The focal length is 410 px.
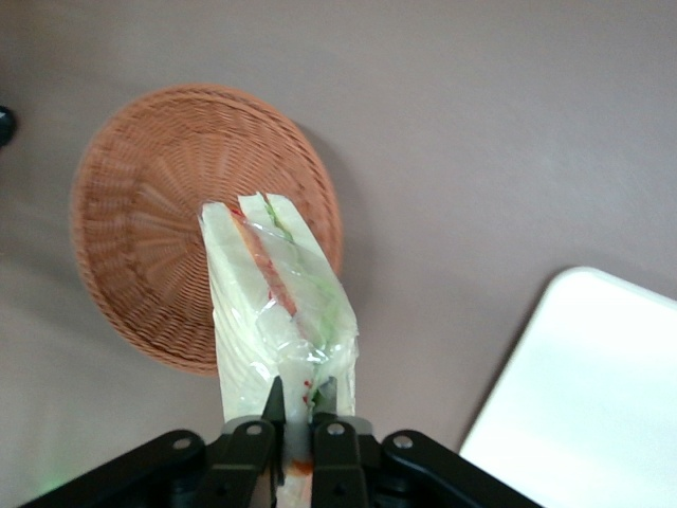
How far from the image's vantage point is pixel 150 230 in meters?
0.466

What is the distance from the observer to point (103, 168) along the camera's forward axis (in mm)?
429

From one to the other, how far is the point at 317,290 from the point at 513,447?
376 millimetres

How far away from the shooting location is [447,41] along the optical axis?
0.390 m

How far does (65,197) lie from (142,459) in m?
0.504

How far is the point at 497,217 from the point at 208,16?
0.364m

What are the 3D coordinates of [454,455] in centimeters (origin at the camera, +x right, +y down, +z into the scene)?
(2.9, 5.0, 10.4)

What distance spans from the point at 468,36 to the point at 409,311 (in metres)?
0.277

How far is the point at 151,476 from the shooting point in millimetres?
97

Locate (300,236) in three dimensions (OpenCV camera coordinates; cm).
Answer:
(-2.0, -1.1, 20.3)

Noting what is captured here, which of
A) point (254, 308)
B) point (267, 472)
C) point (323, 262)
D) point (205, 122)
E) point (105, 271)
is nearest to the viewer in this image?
point (267, 472)

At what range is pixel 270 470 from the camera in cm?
10.7

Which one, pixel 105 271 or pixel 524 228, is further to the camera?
pixel 105 271

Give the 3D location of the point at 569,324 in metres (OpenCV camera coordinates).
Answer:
(0.228, 0.065, 0.407)

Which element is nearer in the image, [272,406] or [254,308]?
[272,406]

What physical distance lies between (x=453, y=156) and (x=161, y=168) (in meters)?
0.313

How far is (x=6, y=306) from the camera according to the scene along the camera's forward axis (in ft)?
1.771

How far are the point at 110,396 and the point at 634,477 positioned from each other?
0.617 metres

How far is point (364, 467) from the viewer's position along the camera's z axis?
0.101 metres

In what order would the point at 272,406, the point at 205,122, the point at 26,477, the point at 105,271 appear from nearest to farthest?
the point at 272,406 < the point at 205,122 < the point at 105,271 < the point at 26,477

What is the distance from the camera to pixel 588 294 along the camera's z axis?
400 millimetres

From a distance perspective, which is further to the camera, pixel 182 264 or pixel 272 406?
pixel 182 264

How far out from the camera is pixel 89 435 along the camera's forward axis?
55.2cm
